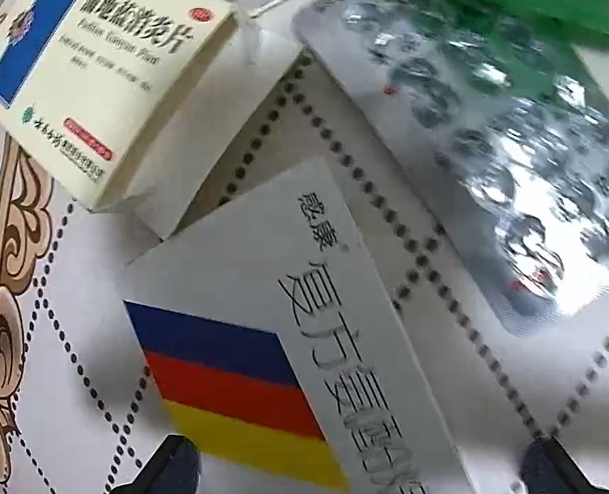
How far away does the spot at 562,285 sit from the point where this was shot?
Seen from the camera, the spot at 562,285 lies at a depth of 9.8 cm.
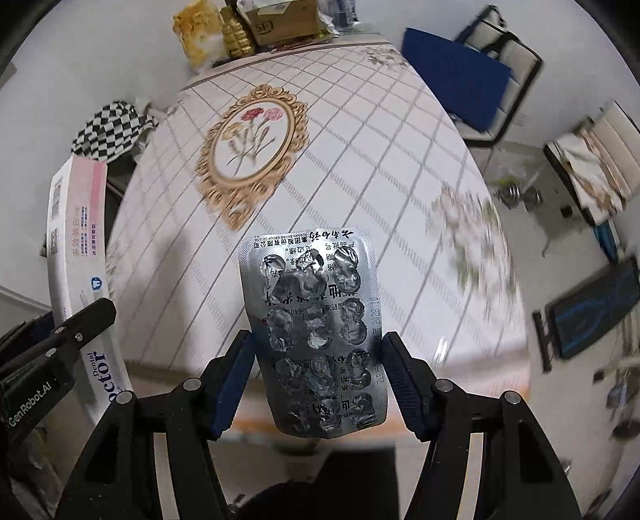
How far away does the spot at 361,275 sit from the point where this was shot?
Seen from the camera, the spot at 361,275 lies at a depth of 11.7 cm.
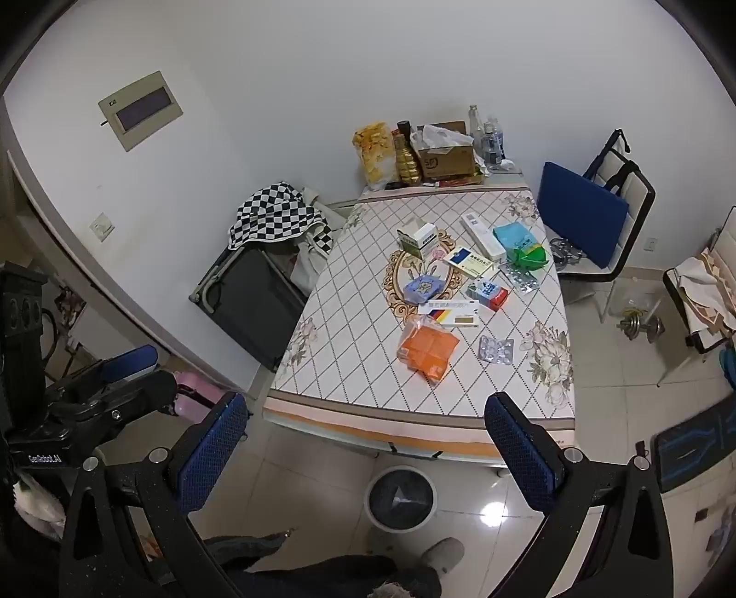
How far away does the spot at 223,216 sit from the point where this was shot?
Seen from the camera, the spot at 223,216 lies at a depth of 128.8 cm.
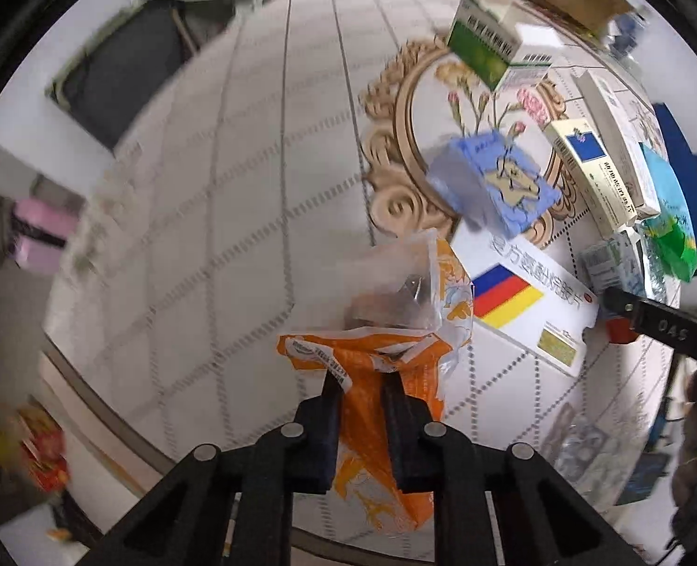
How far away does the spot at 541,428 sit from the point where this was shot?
Seen from the camera, the spot at 541,428 lies at a depth of 18.7 cm.
